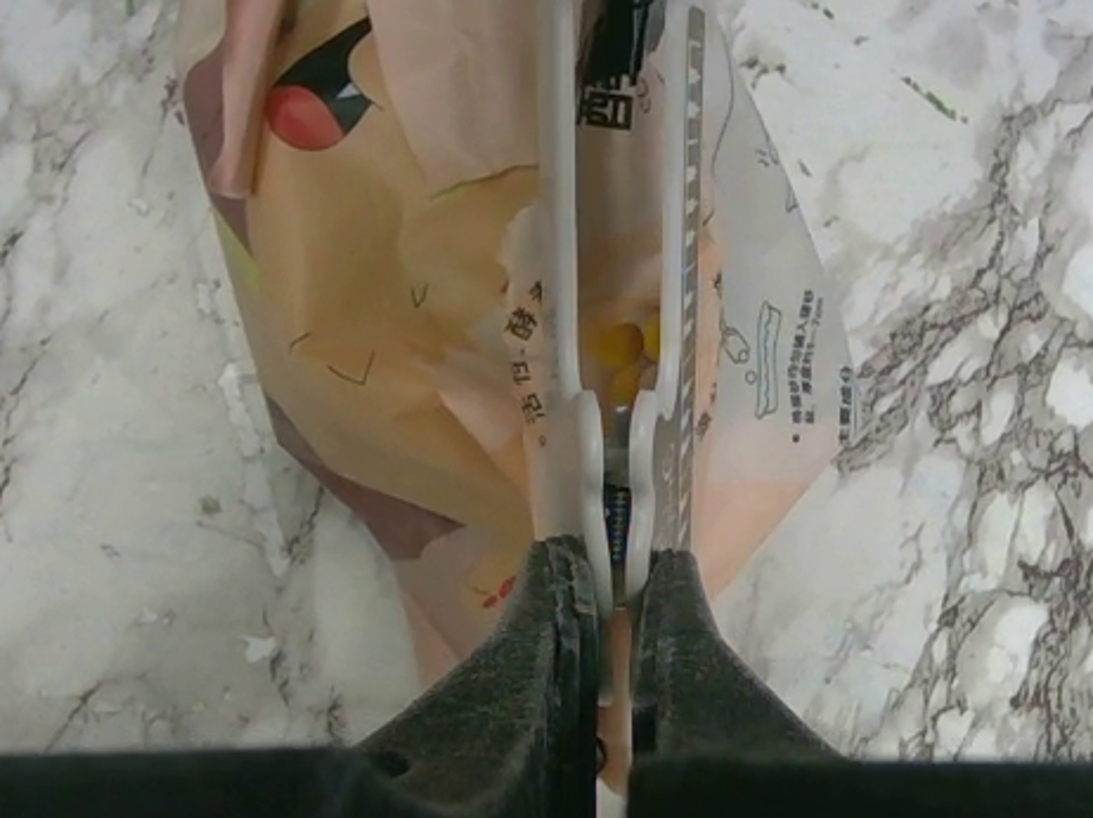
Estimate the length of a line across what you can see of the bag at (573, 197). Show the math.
Actual size ≈ 11.1 cm
Edges: (237, 300), (767, 138)
Apparent size = √((767 − 237)² + (300 − 138)²) = 554 px
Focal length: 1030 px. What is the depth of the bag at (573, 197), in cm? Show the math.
Depth = focal length × actual size / apparent size = 1030 × 11.1 / 554 = 20.6 cm
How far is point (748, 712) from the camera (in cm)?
8.6
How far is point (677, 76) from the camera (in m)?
0.156
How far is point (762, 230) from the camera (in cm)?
21.1
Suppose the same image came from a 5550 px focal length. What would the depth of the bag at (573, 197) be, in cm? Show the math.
Depth = focal length × actual size / apparent size = 5550 × 11.1 / 554 = 111.2 cm
